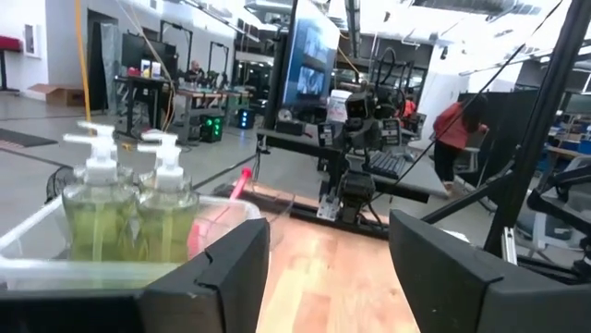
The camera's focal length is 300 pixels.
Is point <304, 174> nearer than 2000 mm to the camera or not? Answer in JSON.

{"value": false}

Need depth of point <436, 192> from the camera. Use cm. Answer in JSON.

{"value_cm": 109.8}

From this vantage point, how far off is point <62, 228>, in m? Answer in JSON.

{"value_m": 0.346}

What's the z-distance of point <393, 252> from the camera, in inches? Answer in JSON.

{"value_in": 3.9}

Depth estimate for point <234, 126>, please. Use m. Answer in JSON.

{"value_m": 5.762}

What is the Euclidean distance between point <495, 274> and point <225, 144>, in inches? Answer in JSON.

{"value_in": 208.5}

